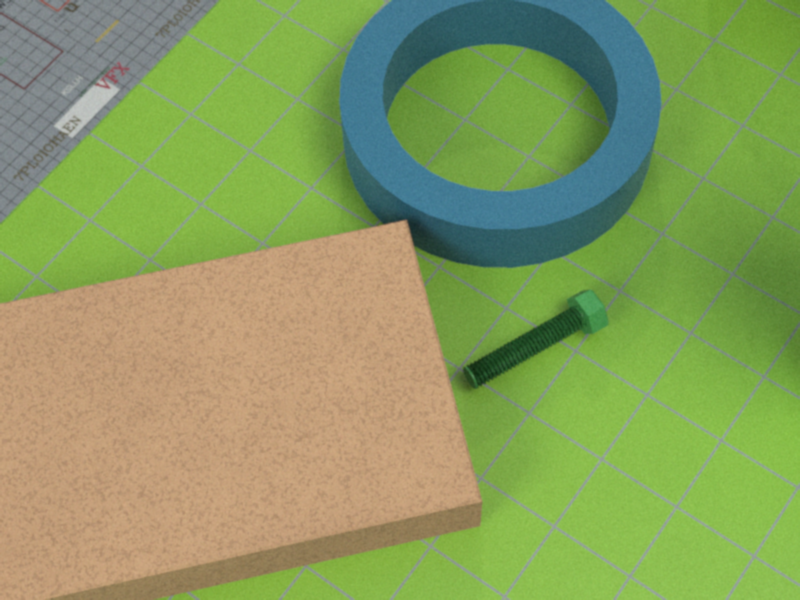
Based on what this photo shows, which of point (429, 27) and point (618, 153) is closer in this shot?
point (618, 153)

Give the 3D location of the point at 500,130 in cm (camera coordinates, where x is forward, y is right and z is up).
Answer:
(50.2, 3.4, 5.7)

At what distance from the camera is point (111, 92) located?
1.266m

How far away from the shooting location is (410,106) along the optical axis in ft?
1.665

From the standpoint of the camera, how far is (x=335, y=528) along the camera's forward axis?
1.356ft

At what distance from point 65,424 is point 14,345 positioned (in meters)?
0.031

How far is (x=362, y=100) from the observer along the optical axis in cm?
48.0

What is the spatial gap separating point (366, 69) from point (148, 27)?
0.855 metres

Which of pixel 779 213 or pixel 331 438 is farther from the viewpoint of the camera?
pixel 779 213

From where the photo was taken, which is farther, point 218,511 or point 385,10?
point 385,10

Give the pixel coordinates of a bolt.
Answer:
[540, 338]

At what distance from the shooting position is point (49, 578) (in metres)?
0.408

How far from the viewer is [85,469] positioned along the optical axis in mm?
423

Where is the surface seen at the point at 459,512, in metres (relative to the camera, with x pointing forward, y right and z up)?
(0.421, 0.017, -0.060)

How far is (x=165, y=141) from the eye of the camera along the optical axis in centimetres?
50.3

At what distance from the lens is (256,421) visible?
42.9 centimetres

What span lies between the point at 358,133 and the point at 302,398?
0.093m

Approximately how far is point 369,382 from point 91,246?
0.368ft
